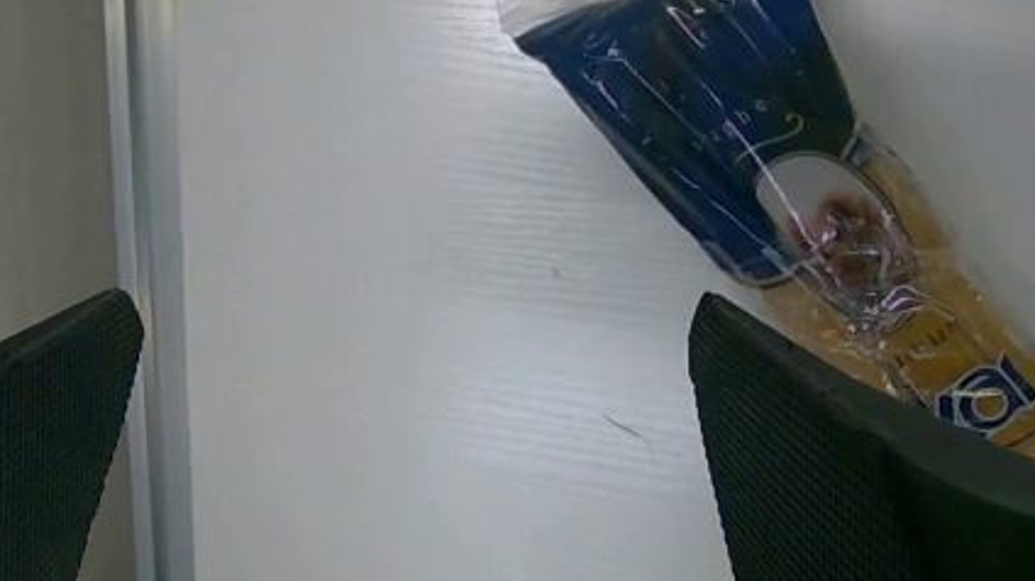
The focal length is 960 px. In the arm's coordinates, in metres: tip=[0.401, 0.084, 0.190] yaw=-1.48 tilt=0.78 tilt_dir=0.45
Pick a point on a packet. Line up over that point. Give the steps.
Packet: at (687, 47)
Going straight down, the gripper lands at: (607, 169)
Gap right in the image ≈ 0.028 m
Gap up in the image ≈ 0.041 m
Image right, in the arm's axes = (cos(yaw), sin(yaw)) = (cos(-1.48), sin(-1.48)) = (0.091, -0.996)
Image up, in the arm's axes = (-sin(yaw), cos(yaw)) = (0.996, 0.091)
Move = gap right × image right + gap up × image up = 0.028 × (0.091, -0.996) + 0.041 × (0.996, 0.091) = (0.043, -0.024) m
New position = tip + move = (0.401, 0.084) + (0.043, -0.024) = (0.444, 0.060) m
Length of the move = √(0.043² + (-0.024)²) = 0.049 m
Lined up before moving (within 0.02 m)? 0.049 ≥ 0.02, so no
